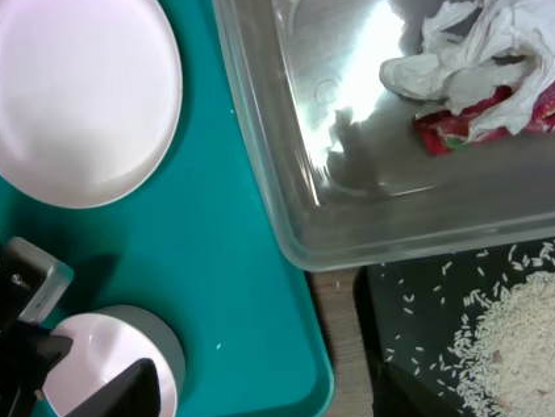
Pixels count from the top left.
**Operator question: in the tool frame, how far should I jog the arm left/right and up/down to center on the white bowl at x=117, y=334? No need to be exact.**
left by 127 millimetres and down by 163 millimetres

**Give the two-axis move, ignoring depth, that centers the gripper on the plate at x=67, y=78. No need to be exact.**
left by 152 millimetres and up by 40 millimetres

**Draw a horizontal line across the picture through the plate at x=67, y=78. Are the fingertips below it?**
yes

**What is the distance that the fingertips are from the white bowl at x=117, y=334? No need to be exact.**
301 millimetres

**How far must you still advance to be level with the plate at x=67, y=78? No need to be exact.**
269 millimetres

